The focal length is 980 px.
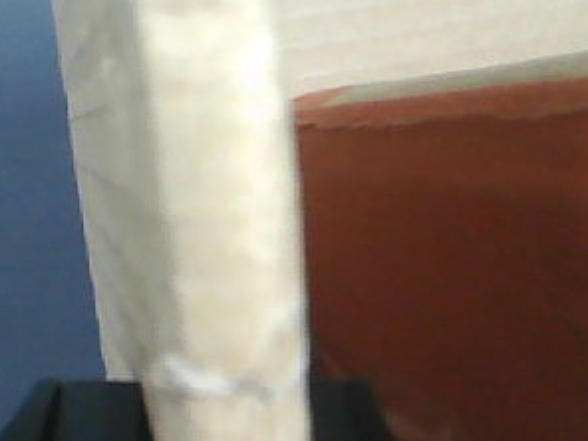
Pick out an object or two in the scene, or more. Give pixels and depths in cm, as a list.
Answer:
- smooth red-brown printed sheet [507, 392]: 14.5 cm
- thin taped box [169, 94]: 8.0 cm

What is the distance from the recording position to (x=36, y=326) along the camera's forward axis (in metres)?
0.474

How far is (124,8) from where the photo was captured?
8.1 centimetres

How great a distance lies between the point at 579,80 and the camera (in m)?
0.107

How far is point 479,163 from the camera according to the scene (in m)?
0.129

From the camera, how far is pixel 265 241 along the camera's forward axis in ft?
0.275

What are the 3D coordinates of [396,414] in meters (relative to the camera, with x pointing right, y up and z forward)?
(0.018, -0.034, 0.179)

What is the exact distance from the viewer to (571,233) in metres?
0.115

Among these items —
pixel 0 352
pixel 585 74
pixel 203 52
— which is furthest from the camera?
pixel 0 352

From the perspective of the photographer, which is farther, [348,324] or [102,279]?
[348,324]

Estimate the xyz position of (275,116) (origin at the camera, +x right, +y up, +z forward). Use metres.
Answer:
(-0.002, 0.009, 0.084)

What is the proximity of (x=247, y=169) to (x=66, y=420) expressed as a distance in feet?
0.113

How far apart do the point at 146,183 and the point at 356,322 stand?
10.8 cm

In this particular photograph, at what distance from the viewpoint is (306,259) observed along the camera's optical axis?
0.636ft

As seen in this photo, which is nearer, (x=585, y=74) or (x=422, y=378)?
(x=585, y=74)

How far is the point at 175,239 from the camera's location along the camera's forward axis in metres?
0.082

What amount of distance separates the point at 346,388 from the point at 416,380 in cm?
6.6

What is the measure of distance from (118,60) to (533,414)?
83 mm
